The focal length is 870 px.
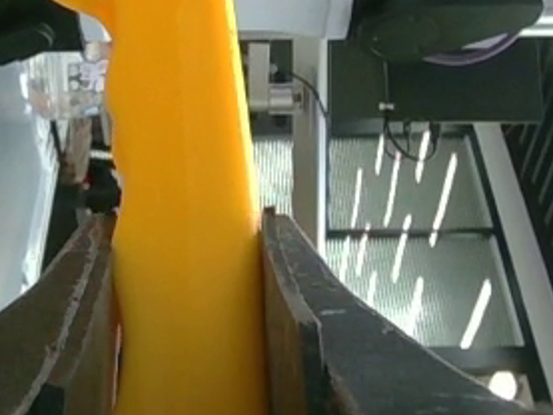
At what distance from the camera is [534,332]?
4.39 meters

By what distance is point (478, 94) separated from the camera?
1.19m

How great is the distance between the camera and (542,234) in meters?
4.61

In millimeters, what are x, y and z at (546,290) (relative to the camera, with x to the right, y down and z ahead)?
(1329, 400, 4496)

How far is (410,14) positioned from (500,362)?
160.65 inches

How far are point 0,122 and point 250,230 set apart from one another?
2.843ft

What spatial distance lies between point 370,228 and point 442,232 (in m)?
0.38

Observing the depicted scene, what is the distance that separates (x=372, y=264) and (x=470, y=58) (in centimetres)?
414.0

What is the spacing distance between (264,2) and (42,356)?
0.54 m

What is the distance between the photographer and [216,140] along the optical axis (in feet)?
0.44

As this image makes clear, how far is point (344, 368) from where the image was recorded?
8.2cm

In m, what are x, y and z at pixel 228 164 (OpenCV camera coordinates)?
(-0.008, -0.007, 0.134)

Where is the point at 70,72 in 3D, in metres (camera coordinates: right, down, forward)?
(-0.265, -0.173, 1.080)

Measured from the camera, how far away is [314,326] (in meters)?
0.09

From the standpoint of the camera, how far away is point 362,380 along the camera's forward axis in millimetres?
78

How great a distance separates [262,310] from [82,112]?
1036mm

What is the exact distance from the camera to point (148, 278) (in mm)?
122

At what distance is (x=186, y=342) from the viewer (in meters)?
0.12
